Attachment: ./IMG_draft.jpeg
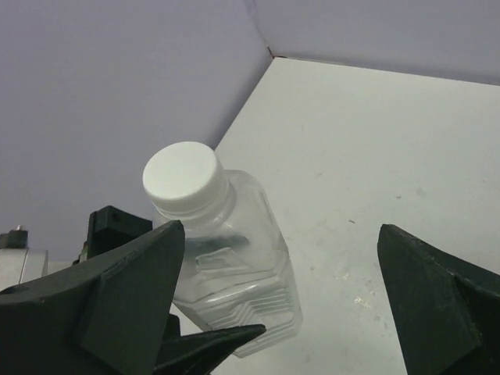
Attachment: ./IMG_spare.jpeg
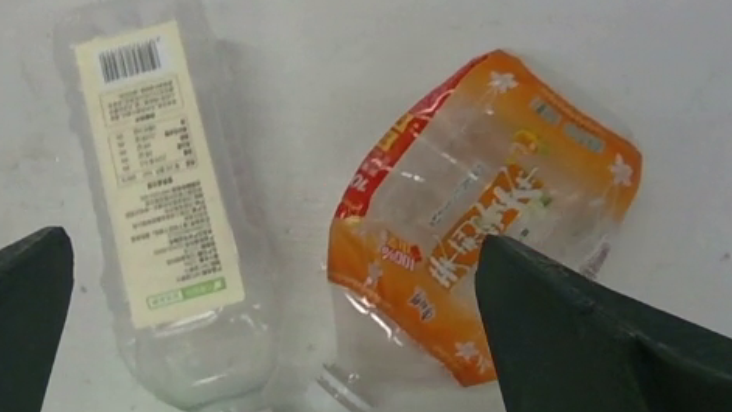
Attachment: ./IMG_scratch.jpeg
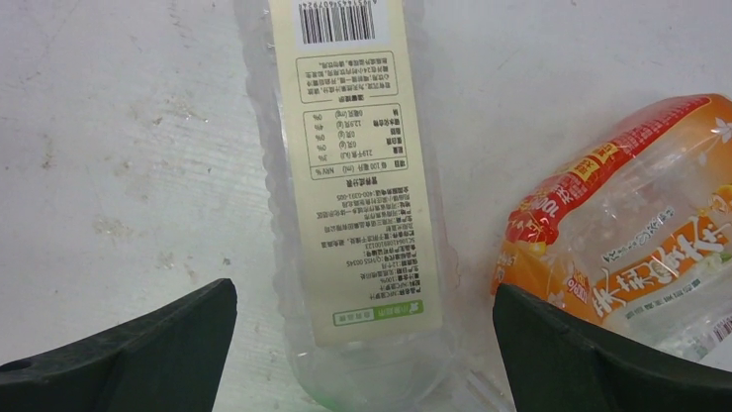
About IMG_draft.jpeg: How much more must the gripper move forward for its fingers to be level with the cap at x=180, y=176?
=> about 2.9 centimetres
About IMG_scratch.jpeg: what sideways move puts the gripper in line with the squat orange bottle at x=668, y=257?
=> right: 14.4 centimetres
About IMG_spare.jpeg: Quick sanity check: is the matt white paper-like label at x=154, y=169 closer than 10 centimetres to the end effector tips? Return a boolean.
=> false
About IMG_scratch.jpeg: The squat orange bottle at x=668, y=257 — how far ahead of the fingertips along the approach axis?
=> about 4.0 centimetres
